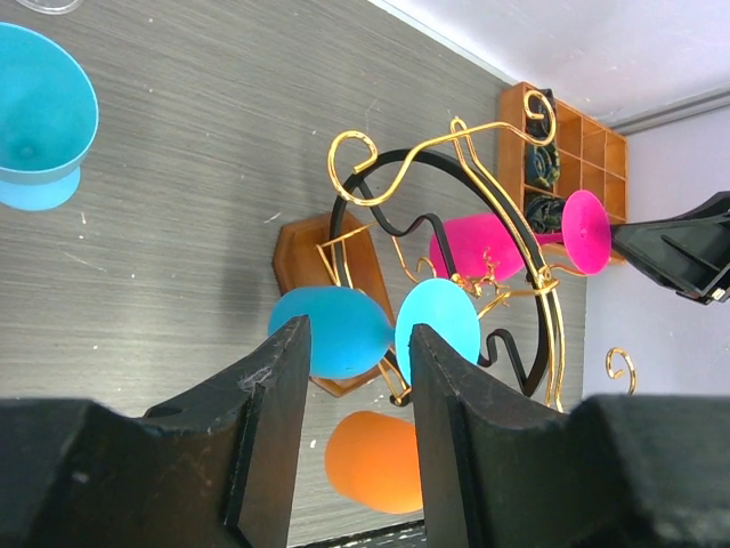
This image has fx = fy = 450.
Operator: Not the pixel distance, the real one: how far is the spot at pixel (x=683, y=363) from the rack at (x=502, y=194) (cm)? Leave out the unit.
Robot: 69.1
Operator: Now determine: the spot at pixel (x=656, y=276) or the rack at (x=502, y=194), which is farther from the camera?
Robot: spot at pixel (x=656, y=276)
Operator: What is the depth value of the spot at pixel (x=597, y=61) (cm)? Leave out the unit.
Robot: 73.4
